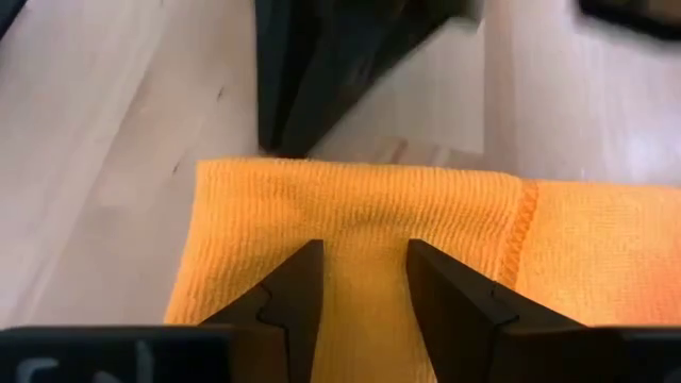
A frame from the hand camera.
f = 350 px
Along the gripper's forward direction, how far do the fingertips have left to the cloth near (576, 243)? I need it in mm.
15 millimetres
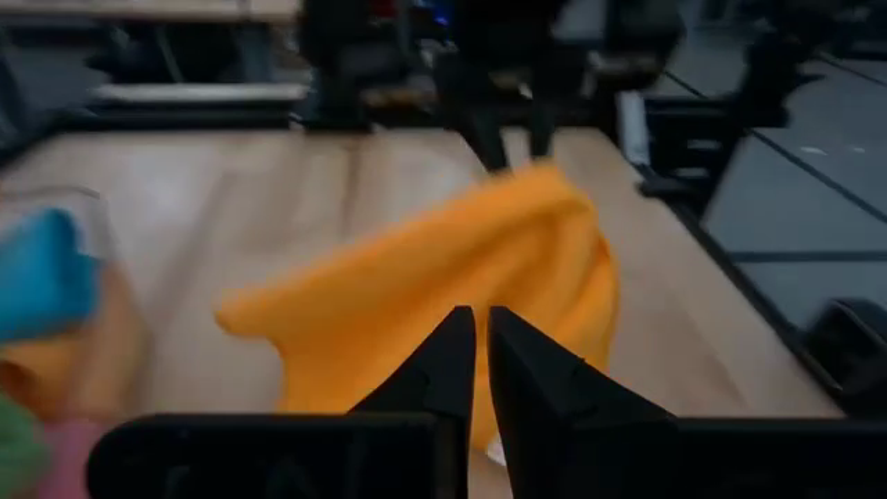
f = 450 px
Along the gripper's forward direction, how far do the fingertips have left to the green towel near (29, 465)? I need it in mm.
37 millimetres
